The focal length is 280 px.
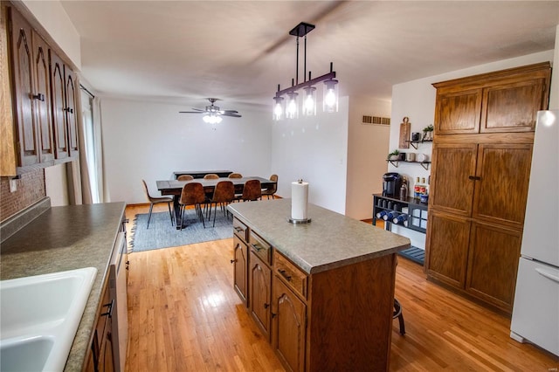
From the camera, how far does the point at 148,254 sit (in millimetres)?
3797

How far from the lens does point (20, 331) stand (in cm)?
105

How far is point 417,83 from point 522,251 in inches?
101

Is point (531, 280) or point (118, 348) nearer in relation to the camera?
point (118, 348)

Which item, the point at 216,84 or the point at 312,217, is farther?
the point at 216,84

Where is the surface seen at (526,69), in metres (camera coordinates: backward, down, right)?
(-2.29, -0.94, 1.99)

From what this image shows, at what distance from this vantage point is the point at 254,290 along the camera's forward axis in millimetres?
2207

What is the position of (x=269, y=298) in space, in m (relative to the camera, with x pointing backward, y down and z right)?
(-1.94, 0.76, -0.07)

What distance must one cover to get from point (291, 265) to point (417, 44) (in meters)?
2.31

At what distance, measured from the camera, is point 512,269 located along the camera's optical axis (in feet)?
7.93

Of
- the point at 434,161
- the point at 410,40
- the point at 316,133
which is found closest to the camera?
the point at 410,40

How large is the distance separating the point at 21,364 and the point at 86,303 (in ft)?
0.77

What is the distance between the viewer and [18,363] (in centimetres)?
89

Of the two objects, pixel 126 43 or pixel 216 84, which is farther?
pixel 216 84

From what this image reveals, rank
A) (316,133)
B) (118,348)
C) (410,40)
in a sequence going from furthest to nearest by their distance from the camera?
(316,133), (410,40), (118,348)

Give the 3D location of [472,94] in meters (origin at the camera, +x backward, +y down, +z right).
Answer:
(-2.65, -0.85, 1.80)

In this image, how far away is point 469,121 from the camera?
2695 millimetres

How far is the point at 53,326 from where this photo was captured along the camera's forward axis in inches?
37.8

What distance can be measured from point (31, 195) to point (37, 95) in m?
1.08

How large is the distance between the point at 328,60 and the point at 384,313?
2.53m

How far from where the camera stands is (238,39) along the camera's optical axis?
8.25ft

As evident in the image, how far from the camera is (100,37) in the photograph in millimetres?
2547

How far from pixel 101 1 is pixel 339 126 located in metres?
4.19
